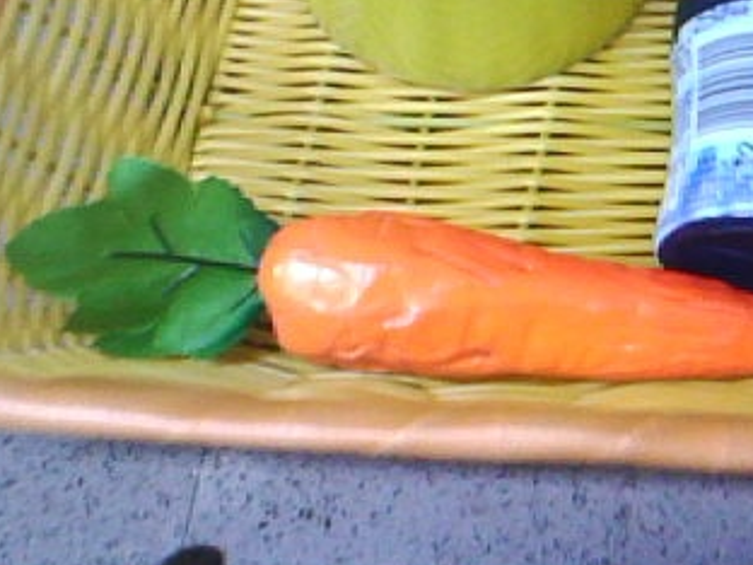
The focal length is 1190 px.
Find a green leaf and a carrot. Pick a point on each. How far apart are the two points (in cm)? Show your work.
Green leaf: pixel (153, 259), depth ≈ 27.5 cm
Carrot: pixel (368, 290), depth ≈ 27.4 cm
Offset in the image plane ≈ 5.0 cm
Depth offset = 27.5 - 27.4 = 0.1 cm
Distance = sqrt(offset in the image plane^2 + depth offset^2) = sqrt(5.0^2 + 0.1^2) = 5.0 cm
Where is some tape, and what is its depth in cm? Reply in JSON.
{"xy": [495, 1], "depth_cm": 30.4}
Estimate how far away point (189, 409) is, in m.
0.239
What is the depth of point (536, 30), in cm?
31.8
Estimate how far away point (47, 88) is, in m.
0.296
